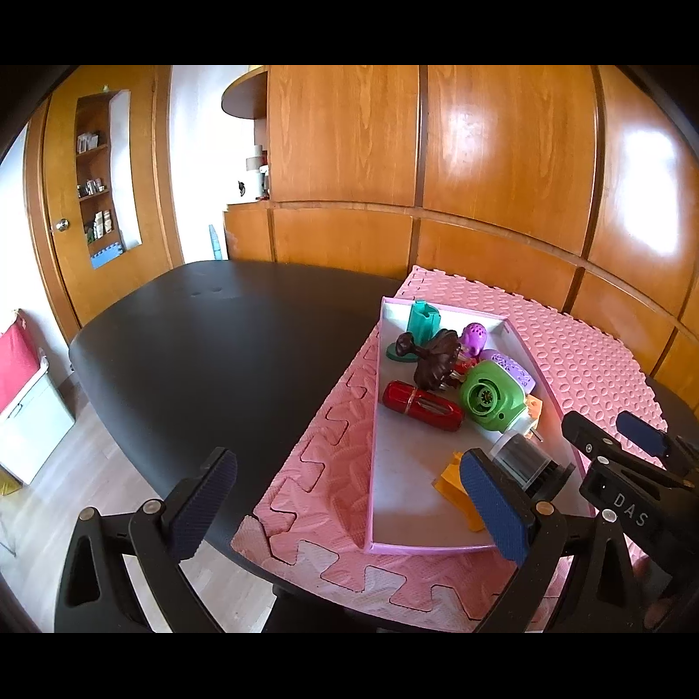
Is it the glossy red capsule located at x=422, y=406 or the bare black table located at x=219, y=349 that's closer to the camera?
the glossy red capsule
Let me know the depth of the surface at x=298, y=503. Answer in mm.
172 mm
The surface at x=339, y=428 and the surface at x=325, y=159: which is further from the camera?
the surface at x=325, y=159
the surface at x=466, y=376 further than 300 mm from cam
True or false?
false
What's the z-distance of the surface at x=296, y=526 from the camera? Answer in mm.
158 mm
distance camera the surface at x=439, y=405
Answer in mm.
211 mm
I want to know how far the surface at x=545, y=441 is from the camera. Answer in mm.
207 mm
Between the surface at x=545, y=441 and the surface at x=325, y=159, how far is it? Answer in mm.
653 mm
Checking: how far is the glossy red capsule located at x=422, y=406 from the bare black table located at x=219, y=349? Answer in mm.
287 mm
